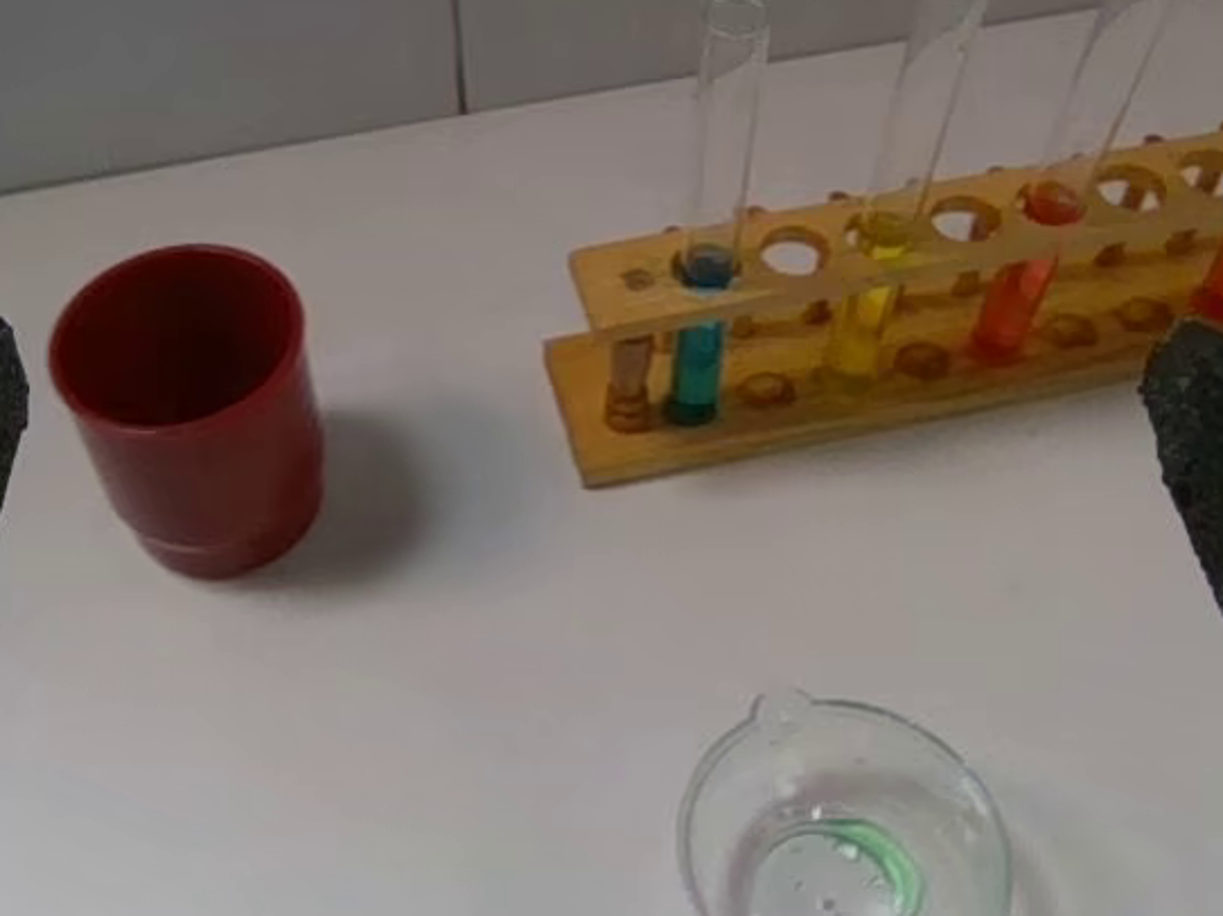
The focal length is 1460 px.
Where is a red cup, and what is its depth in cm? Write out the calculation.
Pixel: (174, 339)
Opposite edges: (136, 255), (277, 555)
Size in the image = sqrt((277 - 136)^2 + (555 - 255)^2) = 331 px
True size ≈ 11.1 cm
Depth = focal length * true size / size in the image = 1460 * 11.1 / 331 = 49.0 cm
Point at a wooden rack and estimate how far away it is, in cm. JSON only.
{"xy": [1176, 177], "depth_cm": 47.3}
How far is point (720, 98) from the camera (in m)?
0.407
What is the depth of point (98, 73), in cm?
61.5
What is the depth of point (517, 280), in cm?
58.3
